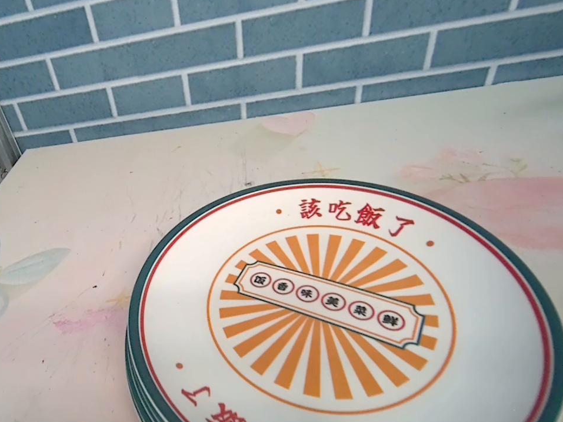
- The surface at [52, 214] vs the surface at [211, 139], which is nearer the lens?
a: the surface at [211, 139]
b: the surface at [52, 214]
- b
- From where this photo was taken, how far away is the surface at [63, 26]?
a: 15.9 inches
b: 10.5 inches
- a
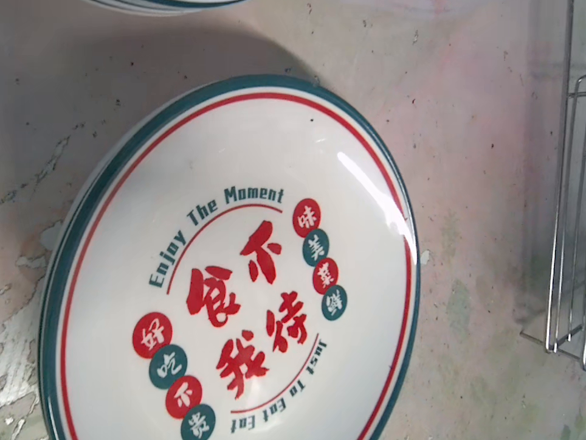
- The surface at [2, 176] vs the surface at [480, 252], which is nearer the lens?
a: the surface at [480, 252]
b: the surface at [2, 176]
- b
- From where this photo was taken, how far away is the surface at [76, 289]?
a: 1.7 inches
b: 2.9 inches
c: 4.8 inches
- c
